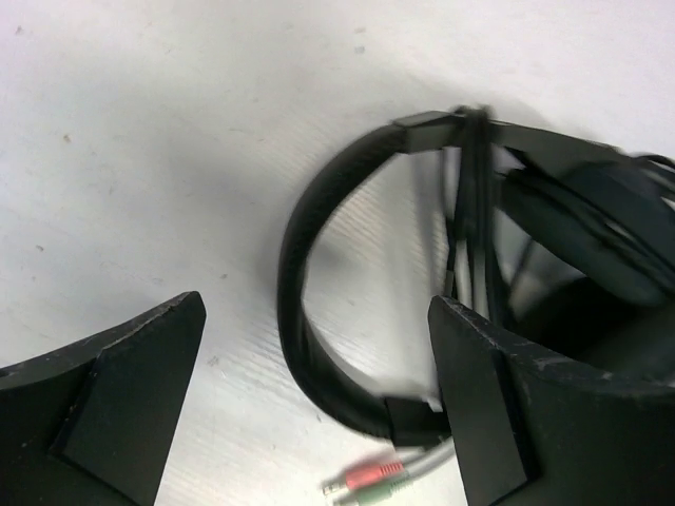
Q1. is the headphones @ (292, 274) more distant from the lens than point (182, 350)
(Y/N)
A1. Y.

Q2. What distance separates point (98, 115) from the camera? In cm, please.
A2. Roughly 18.8 centimetres.

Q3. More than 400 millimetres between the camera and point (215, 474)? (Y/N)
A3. N.

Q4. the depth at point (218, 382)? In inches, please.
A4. Roughly 8.5 inches.

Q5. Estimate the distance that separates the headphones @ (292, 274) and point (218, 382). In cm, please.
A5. Roughly 7.2 centimetres.

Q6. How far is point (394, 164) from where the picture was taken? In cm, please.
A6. Roughly 21.4 centimetres.

